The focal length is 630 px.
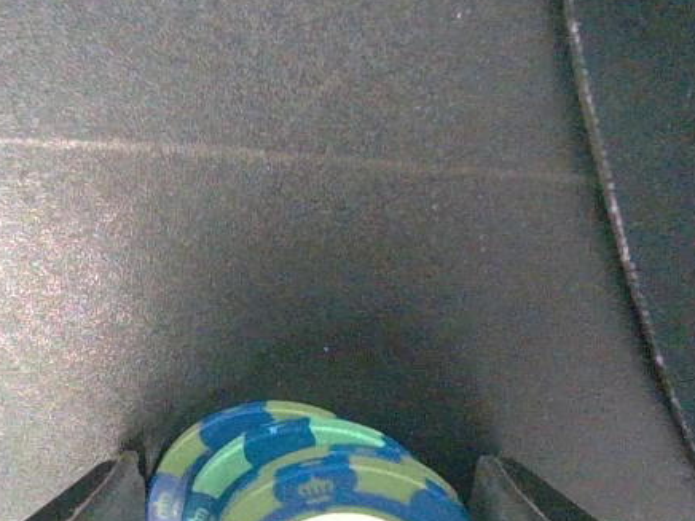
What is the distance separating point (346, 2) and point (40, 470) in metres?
0.082

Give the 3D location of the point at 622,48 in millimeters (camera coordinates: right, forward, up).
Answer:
(34, 81, 26)

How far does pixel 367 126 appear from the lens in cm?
8.3

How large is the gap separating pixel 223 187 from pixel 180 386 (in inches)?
1.19

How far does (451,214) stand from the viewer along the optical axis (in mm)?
86

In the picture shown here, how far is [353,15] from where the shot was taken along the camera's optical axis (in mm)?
79

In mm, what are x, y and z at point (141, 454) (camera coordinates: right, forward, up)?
(-32, 92, -30)

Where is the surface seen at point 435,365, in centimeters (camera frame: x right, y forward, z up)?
(1.3, 9.2, -1.5)

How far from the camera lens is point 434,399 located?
93 millimetres

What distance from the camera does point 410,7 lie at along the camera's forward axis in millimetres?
79

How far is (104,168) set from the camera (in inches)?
3.21

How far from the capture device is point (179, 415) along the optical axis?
9.1 cm

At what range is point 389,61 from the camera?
0.265 feet

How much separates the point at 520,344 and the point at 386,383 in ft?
0.065

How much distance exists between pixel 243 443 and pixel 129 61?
53 mm

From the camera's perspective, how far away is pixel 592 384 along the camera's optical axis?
0.094 m

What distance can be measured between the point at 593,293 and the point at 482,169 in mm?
24

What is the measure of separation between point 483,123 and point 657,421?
0.172 feet
